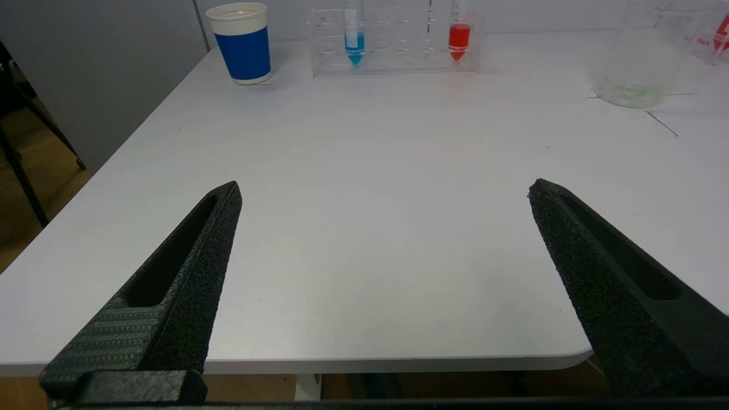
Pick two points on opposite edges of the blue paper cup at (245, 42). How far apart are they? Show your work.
True span ≈ 6.5 cm
Opposite edges: (218, 45), (268, 41)
Apparent span = √((268 - 218)² + (45 - 41)²) = 50 px
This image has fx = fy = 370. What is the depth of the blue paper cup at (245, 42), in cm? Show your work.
Distance = focal length × true span / apparent span = 370 × 6.5 / 50 = 48.1 cm
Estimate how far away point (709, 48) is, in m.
0.511
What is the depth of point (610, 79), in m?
0.419
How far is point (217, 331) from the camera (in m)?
0.236
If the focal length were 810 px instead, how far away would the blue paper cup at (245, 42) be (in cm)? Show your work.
Distance = focal length × true span / apparent span = 810 × 6.5 / 50 = 105.3 cm
